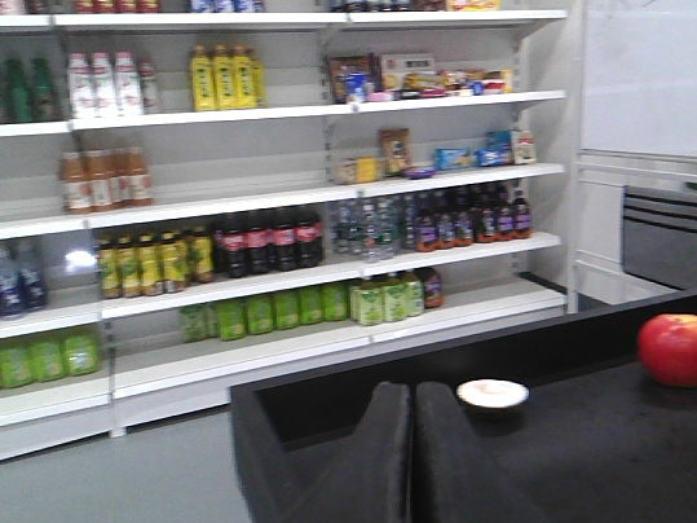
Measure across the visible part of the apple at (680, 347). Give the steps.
Real size ≈ 8.6 cm
Edges: (680, 315), (680, 386)
Apparent size = 386 - 315 = 71 px
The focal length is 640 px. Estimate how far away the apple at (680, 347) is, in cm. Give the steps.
Distance from the camera = focal length · real size / apparent size = 640 · 8.6 / 71 = 77.5 cm
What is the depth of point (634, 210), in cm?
207.4
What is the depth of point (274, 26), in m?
2.262
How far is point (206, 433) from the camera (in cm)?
213.3
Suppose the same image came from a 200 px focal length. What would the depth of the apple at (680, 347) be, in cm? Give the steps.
Distance from the camera = focal length · real size / apparent size = 200 · 8.6 / 71 = 24.2 cm
